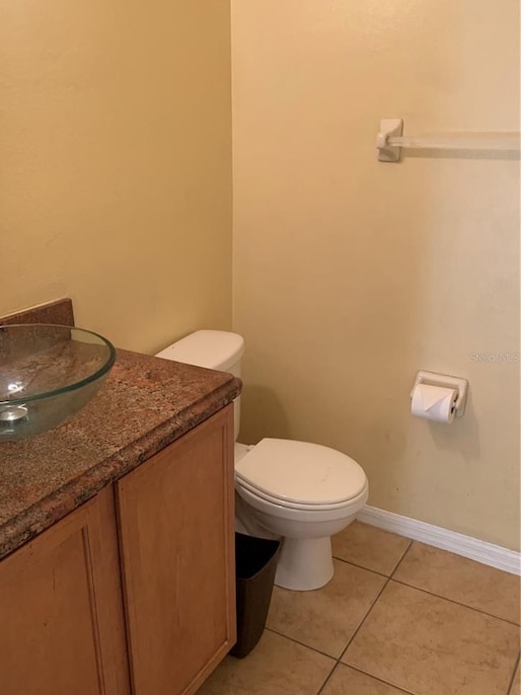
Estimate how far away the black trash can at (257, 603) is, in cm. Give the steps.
Endpoints: (249, 535), (244, 658)
Real size: about 34.2 cm
Size in the image = sqrt((249 - 244)^2 + (658 - 535)^2) = 123 px
Focal length: about 680 px
Distance = focal length * real size / size in the image = 680 * 34.2 / 123 = 189.1 cm
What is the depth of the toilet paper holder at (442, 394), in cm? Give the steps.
Endpoints: (410, 392), (466, 402)
Real size: about 18.1 cm
Size in the image = sqrt((466 - 410)^2 + (402 - 392)^2) = 57 px
Distance = focal length * real size / size in the image = 680 * 18.1 / 57 = 215.9 cm
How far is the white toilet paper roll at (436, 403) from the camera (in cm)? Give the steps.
Endpoints: (410, 403), (456, 403)
Real size: about 14.1 cm
Size in the image = 456 - 410 = 46 px
Distance = focal length * real size / size in the image = 680 * 14.1 / 46 = 208.4 cm
